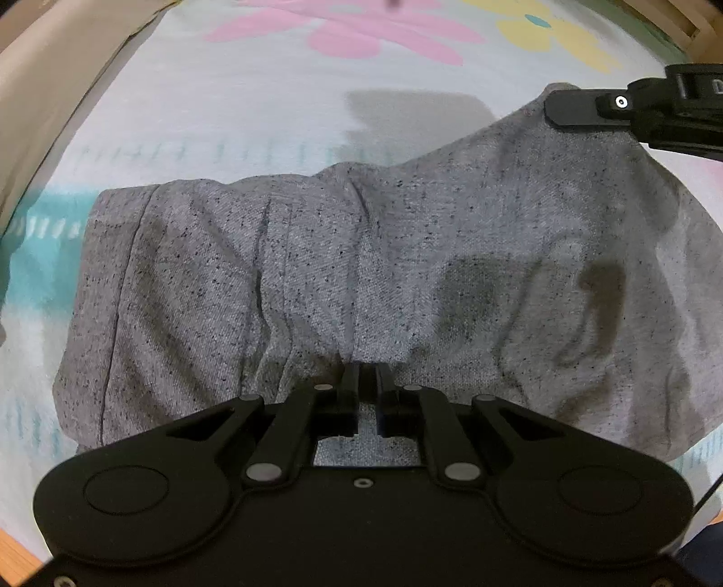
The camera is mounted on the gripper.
Camera-to-point 438,32 range? Answer: Approximately 0.254 m.
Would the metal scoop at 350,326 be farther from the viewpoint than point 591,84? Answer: I can't answer that: there isn't a metal scoop in the photo.
Can you measure point 282,38 to the pale flowered bed sheet at 253,104? Answer: Approximately 0.099 m.
Distance between point 156,435 and point 346,76 please Answer: Approximately 0.249 m.
